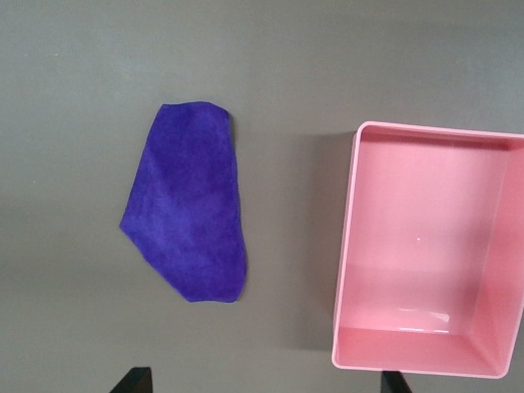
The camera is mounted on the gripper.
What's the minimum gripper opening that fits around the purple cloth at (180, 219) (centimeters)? ~16.8 cm
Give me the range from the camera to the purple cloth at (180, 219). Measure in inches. ~22.1 in
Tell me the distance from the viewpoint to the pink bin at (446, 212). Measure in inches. ~22.1 in
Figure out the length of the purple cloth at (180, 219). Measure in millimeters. ~288 mm
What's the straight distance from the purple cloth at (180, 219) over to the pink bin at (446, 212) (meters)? ~0.385 m
